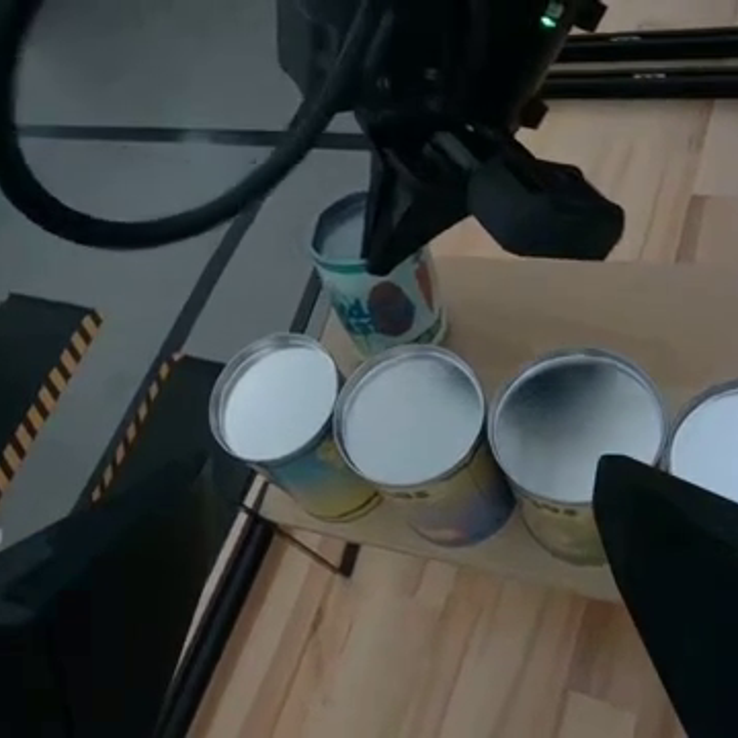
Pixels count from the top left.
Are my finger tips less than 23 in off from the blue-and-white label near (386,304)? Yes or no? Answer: Yes
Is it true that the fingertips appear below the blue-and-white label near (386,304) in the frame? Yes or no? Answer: Yes
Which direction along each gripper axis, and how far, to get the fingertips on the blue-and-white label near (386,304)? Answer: Right 0.1 in; down 1.3 in; forward 10.3 in
